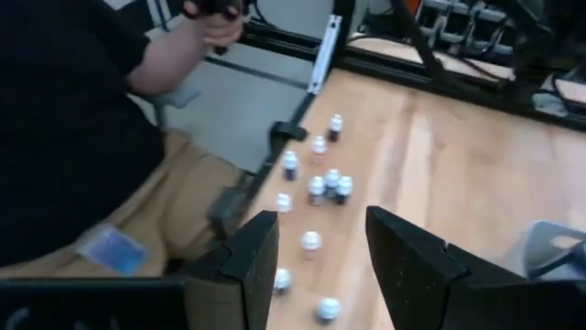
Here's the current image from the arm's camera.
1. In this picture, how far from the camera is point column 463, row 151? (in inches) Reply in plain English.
Estimated at 19.4 inches.
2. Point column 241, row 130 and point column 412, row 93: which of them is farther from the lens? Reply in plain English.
I think point column 241, row 130.
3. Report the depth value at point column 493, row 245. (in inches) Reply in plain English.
Roughly 15.1 inches from the viewpoint.
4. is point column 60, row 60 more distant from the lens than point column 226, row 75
No
